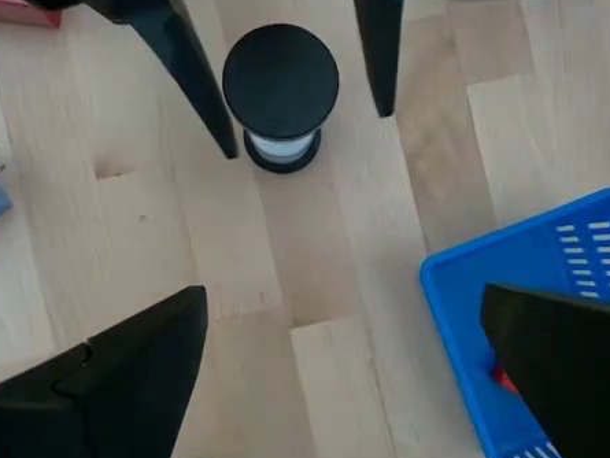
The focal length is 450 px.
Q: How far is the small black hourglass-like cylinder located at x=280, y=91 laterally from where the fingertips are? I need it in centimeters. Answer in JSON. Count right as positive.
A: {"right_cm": -2.2}
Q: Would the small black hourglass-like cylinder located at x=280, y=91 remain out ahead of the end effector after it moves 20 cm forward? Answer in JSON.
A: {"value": false}
